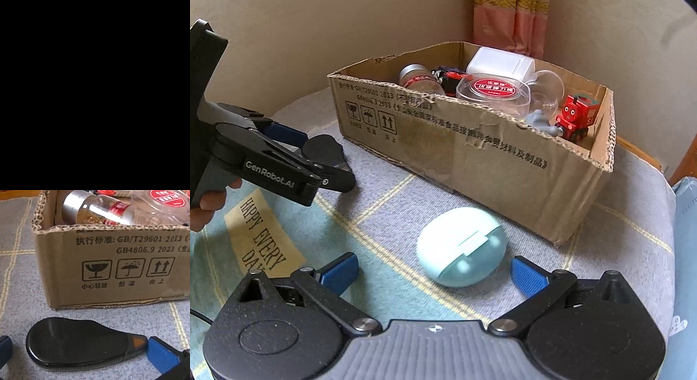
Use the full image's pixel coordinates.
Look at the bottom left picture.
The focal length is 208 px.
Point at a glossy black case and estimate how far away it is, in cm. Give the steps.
Pixel: (80, 347)
Endpoints: (86, 319), (86, 370)
Apparent size = 370 − 319 = 51 px
Real size ≈ 3.6 cm
Depth = focal length × real size / apparent size = 208 × 3.6 / 51 = 14.7 cm
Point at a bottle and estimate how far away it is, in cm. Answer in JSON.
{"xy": [96, 209], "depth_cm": 18.2}
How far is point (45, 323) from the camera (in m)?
0.147
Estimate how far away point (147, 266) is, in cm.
14.3
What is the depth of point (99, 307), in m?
0.173
